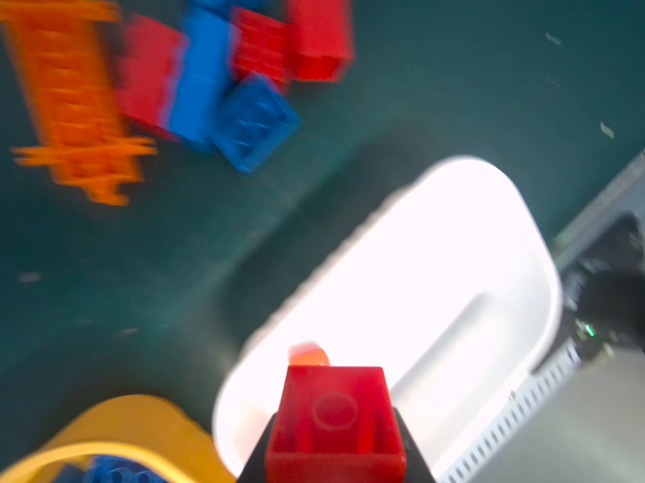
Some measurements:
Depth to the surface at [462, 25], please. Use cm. About 22.8 centimeters.
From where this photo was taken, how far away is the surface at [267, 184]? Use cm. About 20.1 centimeters.
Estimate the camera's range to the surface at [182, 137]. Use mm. About 166 millimeters.
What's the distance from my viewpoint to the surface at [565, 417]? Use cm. About 31.4 centimeters.
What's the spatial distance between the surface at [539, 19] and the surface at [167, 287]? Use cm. About 36.9 centimeters.
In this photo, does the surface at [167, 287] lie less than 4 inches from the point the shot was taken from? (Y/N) N.
